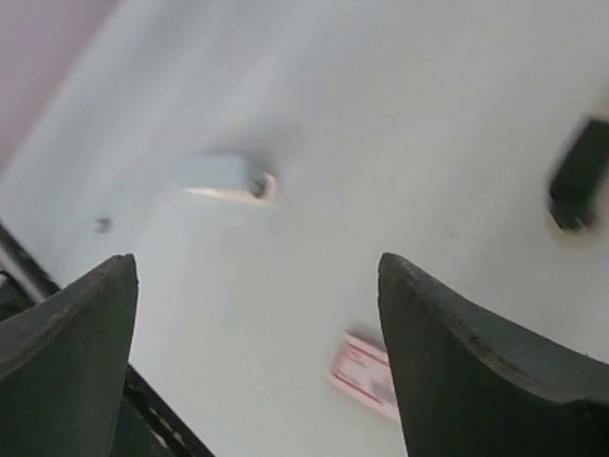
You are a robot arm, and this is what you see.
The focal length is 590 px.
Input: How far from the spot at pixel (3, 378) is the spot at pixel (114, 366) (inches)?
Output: 2.1 in or so.
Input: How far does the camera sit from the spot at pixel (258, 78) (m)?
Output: Roughly 0.601 m from the viewpoint.
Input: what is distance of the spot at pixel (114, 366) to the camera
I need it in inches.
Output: About 4.9 in from the camera.
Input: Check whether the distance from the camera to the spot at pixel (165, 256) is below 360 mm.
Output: no
